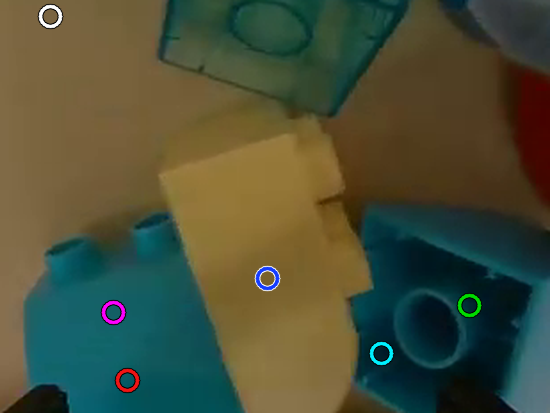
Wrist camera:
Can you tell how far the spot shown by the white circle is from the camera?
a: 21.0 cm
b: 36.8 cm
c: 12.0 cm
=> c
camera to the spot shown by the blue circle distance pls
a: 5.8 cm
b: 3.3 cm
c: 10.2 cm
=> c
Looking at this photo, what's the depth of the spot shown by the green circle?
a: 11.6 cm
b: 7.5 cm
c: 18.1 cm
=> a
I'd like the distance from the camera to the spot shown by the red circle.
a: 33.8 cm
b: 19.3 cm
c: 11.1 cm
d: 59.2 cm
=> c
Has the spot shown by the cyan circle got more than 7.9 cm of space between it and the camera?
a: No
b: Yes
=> b
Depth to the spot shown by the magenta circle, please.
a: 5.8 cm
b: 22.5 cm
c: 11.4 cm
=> c
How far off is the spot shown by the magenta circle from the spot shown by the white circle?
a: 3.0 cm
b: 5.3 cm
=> b
